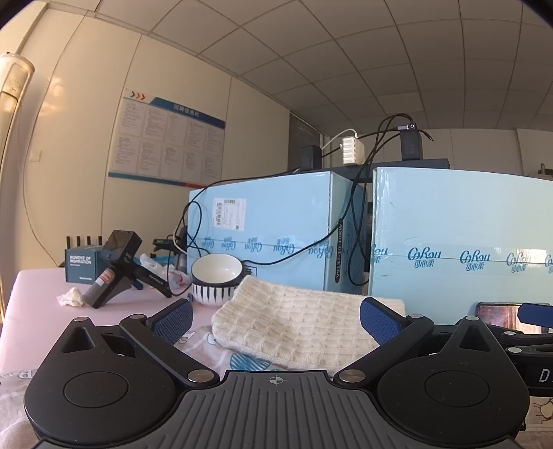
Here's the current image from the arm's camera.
Which is farther from the spot the photo was taken from, the spot at x=81, y=134 or the spot at x=424, y=77?
spot at x=424, y=77
Is the spot at x=378, y=70 nearer than 300 centimetres to the camera or not? Return a boolean.
True
Given 120 centimetres, is the spot at x=375, y=29 nearer the camera than that? Return a boolean.
False
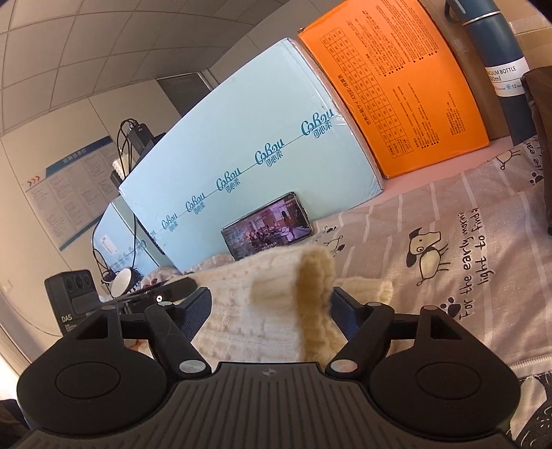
Which is farther from the spot the photo was taken from, the spot at x=130, y=101 or the spot at x=318, y=169?
spot at x=130, y=101
Is the spot at x=374, y=346 nearer than 4 centimetres to the camera or not? Return a boolean.
False
Given 30 centimetres, is the spot at x=169, y=263 nearer the camera than that? Return a boolean.
False
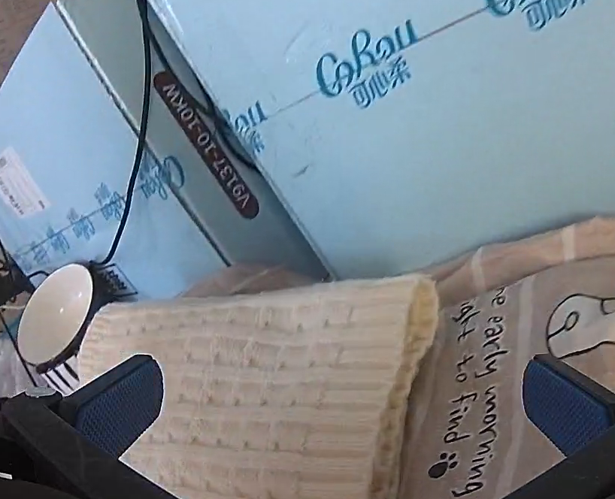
Which is farther from the spot the photo was taken from, the spot at x=123, y=281 or the spot at x=322, y=254?
spot at x=123, y=281
Is the spot at x=474, y=349 nearer than 10 centimetres to the camera or not? Return a boolean.
False
Given 80 centimetres, is the spot at x=125, y=222 nearer the camera than that? Return a boolean.
True
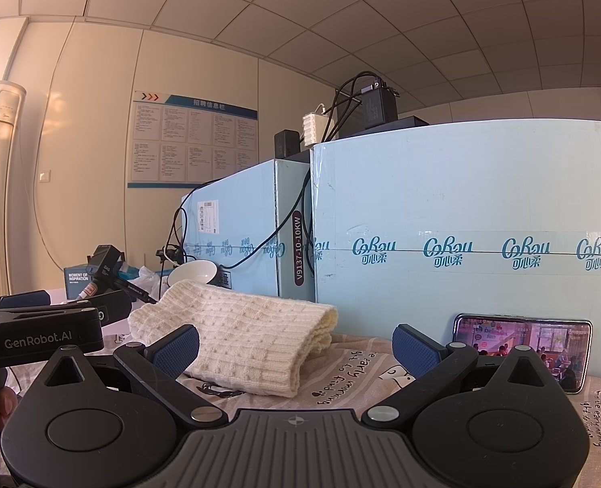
Which is farther from the spot the photo was taken from, the spot at x=392, y=83 or the spot at x=455, y=64?
spot at x=392, y=83
Is the spot at x=79, y=86 nearer than 72 centimetres to the camera or not? Return a boolean.
False
Given 60 centimetres, is the spot at x=237, y=312 nearer the camera than that? Return a boolean.
True
